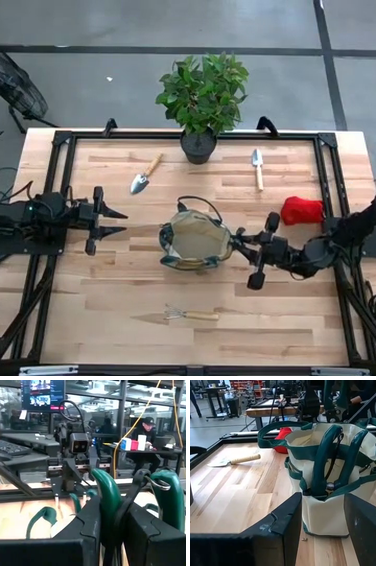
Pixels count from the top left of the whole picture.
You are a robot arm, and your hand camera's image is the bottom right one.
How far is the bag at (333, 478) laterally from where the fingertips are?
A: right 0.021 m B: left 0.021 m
A: right 0.021 m
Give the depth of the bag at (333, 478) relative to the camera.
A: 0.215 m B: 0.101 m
A: 0.215 m
